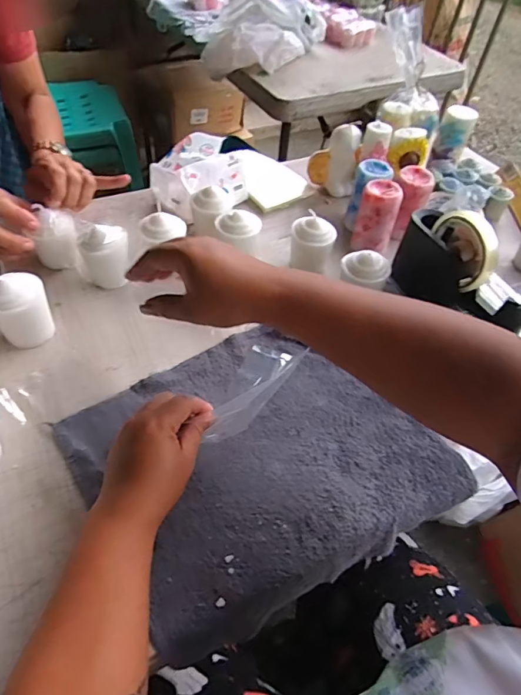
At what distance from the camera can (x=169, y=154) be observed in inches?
26.00

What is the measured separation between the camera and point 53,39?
1619 mm

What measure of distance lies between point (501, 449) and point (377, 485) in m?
0.13

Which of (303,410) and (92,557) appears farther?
(303,410)

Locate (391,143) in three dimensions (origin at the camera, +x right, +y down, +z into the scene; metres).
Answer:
(0.204, -0.317, 0.703)

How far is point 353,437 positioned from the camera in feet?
1.48

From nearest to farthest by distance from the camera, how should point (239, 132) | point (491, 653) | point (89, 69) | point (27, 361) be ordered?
1. point (491, 653)
2. point (27, 361)
3. point (89, 69)
4. point (239, 132)

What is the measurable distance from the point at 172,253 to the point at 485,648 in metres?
0.32

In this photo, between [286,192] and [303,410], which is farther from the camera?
[286,192]

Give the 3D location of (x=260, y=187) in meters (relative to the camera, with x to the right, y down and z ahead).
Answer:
(0.000, -0.266, 0.752)

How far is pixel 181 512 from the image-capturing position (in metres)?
0.39

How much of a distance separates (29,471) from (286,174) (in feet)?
1.97

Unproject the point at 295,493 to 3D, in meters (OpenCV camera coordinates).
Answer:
(0.032, 0.132, 0.409)

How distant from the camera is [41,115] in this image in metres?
0.69

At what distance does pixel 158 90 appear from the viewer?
5.581 feet

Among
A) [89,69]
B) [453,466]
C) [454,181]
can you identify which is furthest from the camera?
[89,69]

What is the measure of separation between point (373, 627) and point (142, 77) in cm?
182.4

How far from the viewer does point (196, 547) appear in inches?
14.64

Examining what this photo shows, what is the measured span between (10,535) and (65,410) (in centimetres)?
12.0

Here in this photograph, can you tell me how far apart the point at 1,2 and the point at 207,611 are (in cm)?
79.4

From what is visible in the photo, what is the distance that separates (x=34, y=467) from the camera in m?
0.41

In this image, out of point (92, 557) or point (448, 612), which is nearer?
point (92, 557)

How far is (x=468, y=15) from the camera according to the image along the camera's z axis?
6.263 ft
